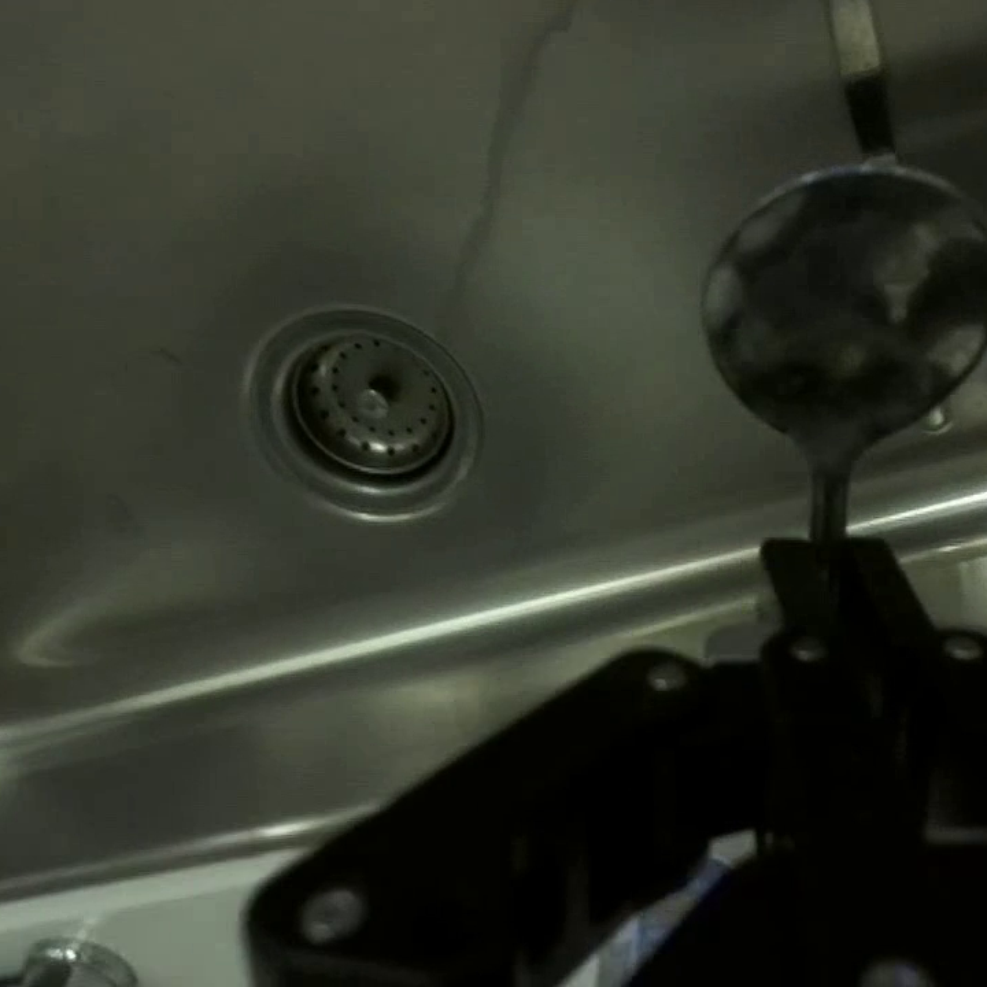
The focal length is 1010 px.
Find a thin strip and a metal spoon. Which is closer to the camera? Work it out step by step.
Thin strip: at (856, 56), depth ≈ 38.0 cm
Metal spoon: at (851, 302), depth ≈ 15.6 cm
Depths: 15.6 < 38.0
Answer: metal spoon
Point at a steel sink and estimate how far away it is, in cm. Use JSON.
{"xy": [606, 411], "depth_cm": 47.3}
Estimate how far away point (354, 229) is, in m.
0.429
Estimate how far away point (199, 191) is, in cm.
42.2
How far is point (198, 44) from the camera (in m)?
0.388
